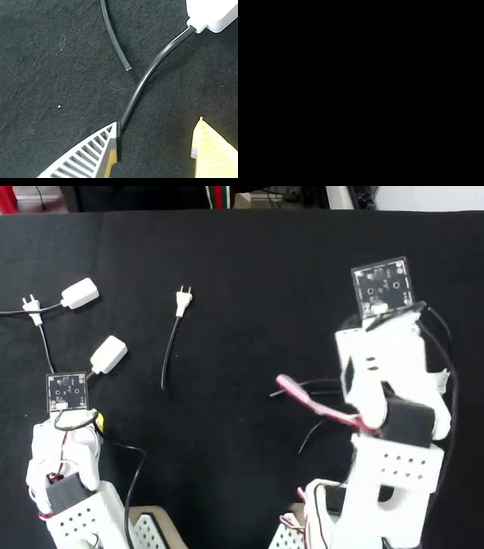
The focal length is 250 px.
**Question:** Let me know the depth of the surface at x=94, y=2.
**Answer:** 20.0cm

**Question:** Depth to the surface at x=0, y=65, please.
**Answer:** 21.2cm

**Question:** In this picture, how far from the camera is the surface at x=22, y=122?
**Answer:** 18.9cm

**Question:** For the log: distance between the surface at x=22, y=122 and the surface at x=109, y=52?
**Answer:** 8.3cm

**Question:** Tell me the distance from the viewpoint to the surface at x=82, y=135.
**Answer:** 17.0cm

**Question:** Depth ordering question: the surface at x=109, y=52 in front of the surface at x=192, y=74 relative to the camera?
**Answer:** Nope

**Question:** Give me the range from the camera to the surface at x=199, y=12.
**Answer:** 15.1cm

